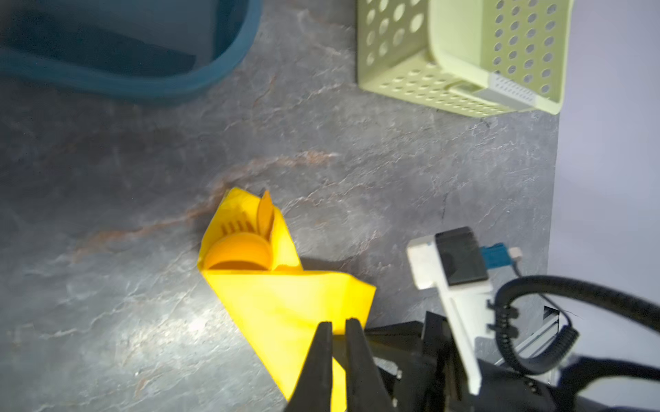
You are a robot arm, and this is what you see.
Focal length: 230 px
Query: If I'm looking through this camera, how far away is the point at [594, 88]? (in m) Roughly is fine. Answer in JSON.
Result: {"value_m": 0.45}
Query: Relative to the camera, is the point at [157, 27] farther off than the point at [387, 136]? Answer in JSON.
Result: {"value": false}
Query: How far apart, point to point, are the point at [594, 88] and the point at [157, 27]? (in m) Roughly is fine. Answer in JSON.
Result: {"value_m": 0.69}
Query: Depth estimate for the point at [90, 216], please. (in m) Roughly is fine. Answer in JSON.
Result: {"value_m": 0.13}
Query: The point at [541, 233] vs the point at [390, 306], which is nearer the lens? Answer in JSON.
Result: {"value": "point at [390, 306]"}
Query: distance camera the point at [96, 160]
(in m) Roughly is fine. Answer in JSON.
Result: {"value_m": 0.13}
